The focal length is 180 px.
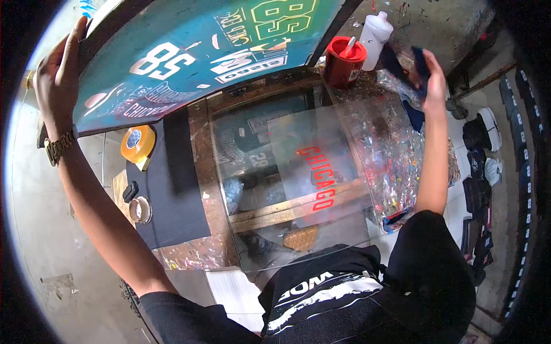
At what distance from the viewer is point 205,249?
470 millimetres

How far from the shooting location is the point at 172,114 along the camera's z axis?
1.753 ft

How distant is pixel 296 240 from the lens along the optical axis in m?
0.62

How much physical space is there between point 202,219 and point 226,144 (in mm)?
345

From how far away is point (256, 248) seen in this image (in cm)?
45.5

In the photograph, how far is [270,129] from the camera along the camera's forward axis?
0.68 metres

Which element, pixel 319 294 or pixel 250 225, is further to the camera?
pixel 250 225

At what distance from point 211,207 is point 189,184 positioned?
0.10m

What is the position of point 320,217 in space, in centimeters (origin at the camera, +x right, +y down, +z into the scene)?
(11.0, 11.0, 43.8)

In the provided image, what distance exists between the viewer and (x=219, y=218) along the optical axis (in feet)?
1.56

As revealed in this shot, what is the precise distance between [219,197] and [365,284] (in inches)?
16.56

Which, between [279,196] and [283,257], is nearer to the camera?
[279,196]

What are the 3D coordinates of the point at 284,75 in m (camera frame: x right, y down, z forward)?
(0.021, -0.317, 0.498)

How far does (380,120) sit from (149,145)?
31.33 inches

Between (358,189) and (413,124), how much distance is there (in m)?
0.30

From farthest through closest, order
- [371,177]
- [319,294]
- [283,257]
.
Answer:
[283,257]
[371,177]
[319,294]

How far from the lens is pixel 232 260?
45.4 centimetres

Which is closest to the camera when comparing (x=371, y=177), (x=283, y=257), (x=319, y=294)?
(x=319, y=294)

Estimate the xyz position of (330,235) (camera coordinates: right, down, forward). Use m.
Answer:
(0.165, 0.192, 0.519)

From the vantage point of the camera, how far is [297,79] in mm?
524

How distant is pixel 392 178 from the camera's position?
0.43 meters

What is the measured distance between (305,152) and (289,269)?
32.0 centimetres
